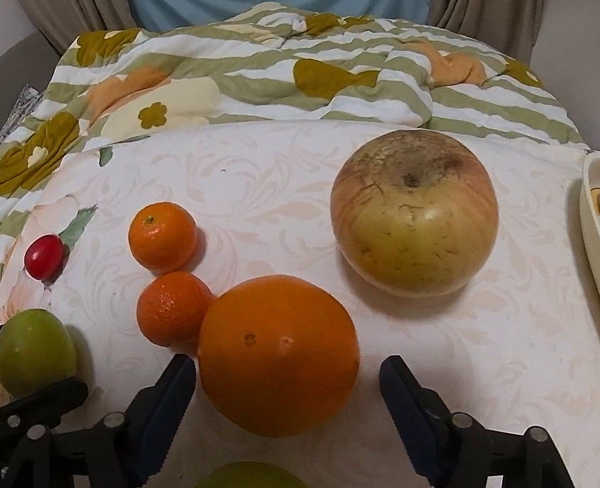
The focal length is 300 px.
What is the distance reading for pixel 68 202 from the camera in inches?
7.76

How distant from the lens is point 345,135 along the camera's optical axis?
0.197 meters

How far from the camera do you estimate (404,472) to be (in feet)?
0.303

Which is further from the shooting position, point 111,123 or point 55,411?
point 111,123

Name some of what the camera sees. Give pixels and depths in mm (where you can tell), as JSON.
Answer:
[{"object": "big yellow-red apple", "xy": [415, 218], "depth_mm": 92}, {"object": "large orange", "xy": [278, 355], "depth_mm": 81}, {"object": "cream plate", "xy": [597, 254]}, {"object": "rumpled striped quilt", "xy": [261, 67], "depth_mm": 566}, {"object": "red cherry tomato", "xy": [44, 256], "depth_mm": 148}]

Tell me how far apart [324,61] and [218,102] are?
0.295 m

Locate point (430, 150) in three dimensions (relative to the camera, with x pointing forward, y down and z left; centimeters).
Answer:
(10.2, -3.7, -5.0)

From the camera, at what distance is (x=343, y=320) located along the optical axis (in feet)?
0.309

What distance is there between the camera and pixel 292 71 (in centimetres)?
52.5

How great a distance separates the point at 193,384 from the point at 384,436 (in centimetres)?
8.4

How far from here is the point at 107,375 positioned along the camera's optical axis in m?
0.123

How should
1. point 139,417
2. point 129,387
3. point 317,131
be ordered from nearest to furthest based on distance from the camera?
point 139,417
point 129,387
point 317,131

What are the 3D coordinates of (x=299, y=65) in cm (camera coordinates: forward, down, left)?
(52.5, -36.9, -0.4)

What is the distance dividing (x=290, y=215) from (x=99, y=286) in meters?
0.126

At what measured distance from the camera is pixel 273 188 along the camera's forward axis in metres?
0.175

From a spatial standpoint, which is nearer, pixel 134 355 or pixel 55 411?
pixel 55 411

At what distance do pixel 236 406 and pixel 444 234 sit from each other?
8.8 cm

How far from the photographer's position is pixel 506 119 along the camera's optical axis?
502mm
